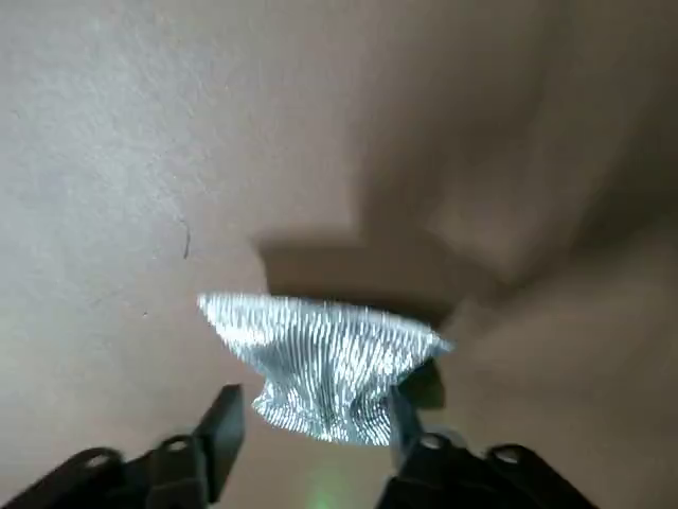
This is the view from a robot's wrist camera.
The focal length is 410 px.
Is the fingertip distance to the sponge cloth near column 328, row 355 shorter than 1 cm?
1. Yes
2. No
2
